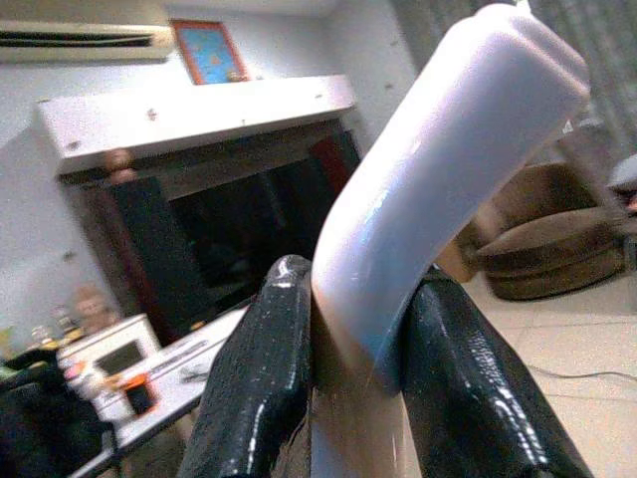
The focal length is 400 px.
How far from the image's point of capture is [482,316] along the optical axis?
0.070 meters

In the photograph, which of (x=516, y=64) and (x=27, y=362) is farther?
(x=27, y=362)

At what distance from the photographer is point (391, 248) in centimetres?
7.0

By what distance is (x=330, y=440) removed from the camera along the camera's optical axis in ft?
0.274

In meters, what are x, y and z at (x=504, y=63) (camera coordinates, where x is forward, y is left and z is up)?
(0.065, -0.030, 0.028)

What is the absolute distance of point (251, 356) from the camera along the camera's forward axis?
0.060 metres

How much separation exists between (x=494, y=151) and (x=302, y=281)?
4.0 centimetres

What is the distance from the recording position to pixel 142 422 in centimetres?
91.0

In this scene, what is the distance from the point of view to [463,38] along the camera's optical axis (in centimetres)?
6.9

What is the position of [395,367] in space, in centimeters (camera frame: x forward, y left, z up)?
(7.7, -1.5, -2.5)

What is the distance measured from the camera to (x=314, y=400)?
79mm

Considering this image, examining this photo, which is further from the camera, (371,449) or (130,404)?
(130,404)

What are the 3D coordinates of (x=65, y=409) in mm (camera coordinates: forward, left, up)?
(836, 531, -362)

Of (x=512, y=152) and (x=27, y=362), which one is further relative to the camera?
(x=27, y=362)

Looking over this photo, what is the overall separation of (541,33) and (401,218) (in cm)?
3.9

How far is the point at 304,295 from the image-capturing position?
0.071 m

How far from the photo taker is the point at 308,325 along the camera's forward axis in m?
0.067
